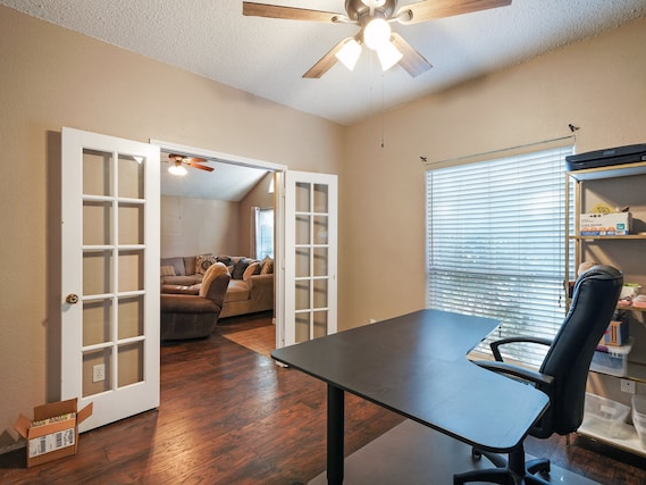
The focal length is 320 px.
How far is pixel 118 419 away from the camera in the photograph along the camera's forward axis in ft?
7.46

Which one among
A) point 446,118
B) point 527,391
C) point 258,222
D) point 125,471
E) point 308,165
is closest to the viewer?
point 527,391

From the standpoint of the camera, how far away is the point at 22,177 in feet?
6.56

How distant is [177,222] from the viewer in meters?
7.51

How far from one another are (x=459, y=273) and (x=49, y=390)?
129 inches

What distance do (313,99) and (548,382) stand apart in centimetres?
294

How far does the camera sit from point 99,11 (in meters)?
1.97

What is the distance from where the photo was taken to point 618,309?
1975 millimetres

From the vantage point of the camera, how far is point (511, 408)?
1.03 meters

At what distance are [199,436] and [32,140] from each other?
2.21 metres

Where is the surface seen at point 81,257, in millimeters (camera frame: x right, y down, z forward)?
(-1606, 98, 2102)

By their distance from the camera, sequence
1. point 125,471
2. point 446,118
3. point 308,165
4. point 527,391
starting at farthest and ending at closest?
point 308,165 > point 446,118 > point 125,471 > point 527,391

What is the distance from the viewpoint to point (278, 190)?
344 centimetres

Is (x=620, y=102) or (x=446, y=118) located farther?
(x=446, y=118)

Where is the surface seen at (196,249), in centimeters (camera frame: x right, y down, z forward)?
(-310, 17, 780)

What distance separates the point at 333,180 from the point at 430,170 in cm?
104

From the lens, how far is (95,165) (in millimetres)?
2229

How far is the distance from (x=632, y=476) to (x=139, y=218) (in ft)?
11.5

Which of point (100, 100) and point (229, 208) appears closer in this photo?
point (100, 100)

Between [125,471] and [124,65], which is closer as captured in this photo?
[125,471]

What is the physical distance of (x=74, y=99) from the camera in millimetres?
2166

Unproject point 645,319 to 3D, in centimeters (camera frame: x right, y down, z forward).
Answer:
(203, 49, 203)

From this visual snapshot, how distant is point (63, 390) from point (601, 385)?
357 cm
